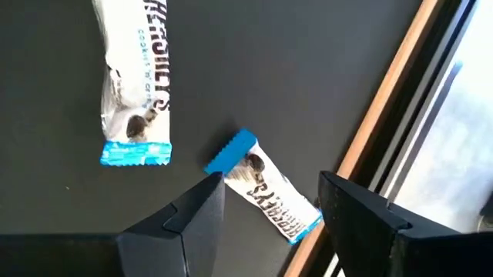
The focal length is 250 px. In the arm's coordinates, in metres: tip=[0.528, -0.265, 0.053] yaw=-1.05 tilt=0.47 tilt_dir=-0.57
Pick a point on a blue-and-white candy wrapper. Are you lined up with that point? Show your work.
Blue-and-white candy wrapper: at (256, 179)
Where the gripper would land: (244, 162)
Offset right in the image ≈ 0.007 m
Offset up in the image ≈ -0.011 m
Image right, in the arm's axes = (cos(yaw), sin(yaw)) = (cos(-1.05), sin(-1.05)) = (0.498, -0.867)
Image up, in the arm's axes = (-sin(yaw), cos(yaw)) = (0.867, 0.498)
Move = offset right × image right + offset up × image up = 0.007 × (0.498, -0.867) + (-0.011) × (0.867, 0.498) = (-0.006, -0.012) m
Goal = tip + move = (0.528, -0.265) + (-0.006, -0.012) = (0.522, -0.277) m
Length of the move = √((-0.006)² + (-0.012)²) = 0.013 m
Lined up (within 0.02 m)? 0.013 < 0.02, so yes
